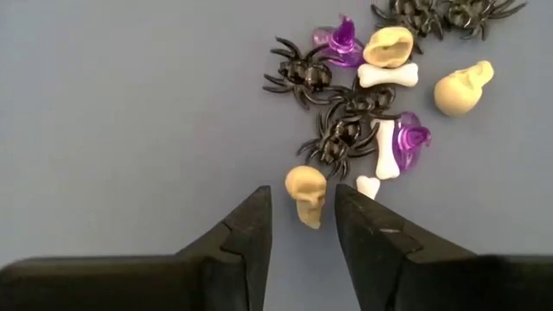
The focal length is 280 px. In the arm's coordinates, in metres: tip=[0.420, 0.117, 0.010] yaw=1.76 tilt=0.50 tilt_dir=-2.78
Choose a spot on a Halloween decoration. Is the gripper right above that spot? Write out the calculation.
Halloween decoration: at (458, 90)
Spot straight below the gripper: (303, 204)
Gap right in the picture ≈ 0.059 m
Gap up in the picture ≈ 0.044 m
Picture right, in the arm's axes = (cos(yaw), sin(yaw)) = (cos(1.76), sin(1.76)) = (-0.188, 0.982)
Picture up, in the arm's axes = (-sin(yaw), cos(yaw)) = (-0.982, -0.188)
Move = gap right × picture right + gap up × picture up = 0.059 × (-0.188, 0.982) + 0.044 × (-0.982, -0.188) = (-0.054, 0.050) m
Target = tip + move = (0.420, 0.117) + (-0.054, 0.050) = (0.366, 0.167) m
Length of the move = √((-0.054)² + 0.050²) = 0.074 m
Lined up (within 0.02 m)? 0.074 ≥ 0.02, so no
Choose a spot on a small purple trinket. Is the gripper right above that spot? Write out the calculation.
Small purple trinket: at (344, 48)
Spot straight below the gripper: (303, 204)
Gap right in the picture ≈ 0.017 m
Gap up in the picture ≈ 0.064 m
Picture right, in the arm's axes = (cos(yaw), sin(yaw)) = (cos(1.76), sin(1.76)) = (-0.188, 0.982)
Picture up, in the arm's axes = (-sin(yaw), cos(yaw)) = (-0.982, -0.188)
Move = gap right × picture right + gap up × picture up = 0.017 × (-0.188, 0.982) + 0.064 × (-0.982, -0.188) = (-0.066, 0.005) m
Target = tip + move = (0.420, 0.117) + (-0.066, 0.005) = (0.354, 0.122) m
Length of the move = √((-0.066)² + 0.005²) = 0.066 m
Lined up (within 0.02 m)? 0.066 ≥ 0.02, so no
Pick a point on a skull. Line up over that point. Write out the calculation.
Skull: at (306, 180)
Spot straight below the gripper: (303, 204)
Gap right in the picture ≈ 0.002 m
Gap up in the picture ≈ 0.009 m
Picture right, in the arm's axes = (cos(yaw), sin(yaw)) = (cos(1.76), sin(1.76)) = (-0.188, 0.982)
Picture up, in the arm's axes = (-sin(yaw), cos(yaw)) = (-0.982, -0.188)
Move = gap right × picture right + gap up × picture up = 0.002 × (-0.188, 0.982) + 0.009 × (-0.982, -0.188) = (-0.009, 0.000) m
Target = tip + move = (0.420, 0.117) + (-0.009, 0.000) = (0.411, 0.117) m
Length of the move = √((-0.009)² + 0.000²) = 0.009 m
Lined up before moving (within 0.02 m)? 0.009 < 0.02, so yes
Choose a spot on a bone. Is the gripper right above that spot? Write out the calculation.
Bone: at (402, 76)
Spot straight below the gripper: (303, 204)
Gap right in the picture ≈ 0.040 m
Gap up in the picture ≈ 0.051 m
Picture right, in the arm's axes = (cos(yaw), sin(yaw)) = (cos(1.76), sin(1.76)) = (-0.188, 0.982)
Picture up, in the arm's axes = (-sin(yaw), cos(yaw)) = (-0.982, -0.188)
Move = gap right × picture right + gap up × picture up = 0.040 × (-0.188, 0.982) + 0.051 × (-0.982, -0.188) = (-0.058, 0.030) m
Target = tip + move = (0.420, 0.117) + (-0.058, 0.030) = (0.362, 0.147) m
Length of the move = √((-0.058)² + 0.030²) = 0.065 m
Lined up (within 0.02 m)? 0.065 ≥ 0.02, so no
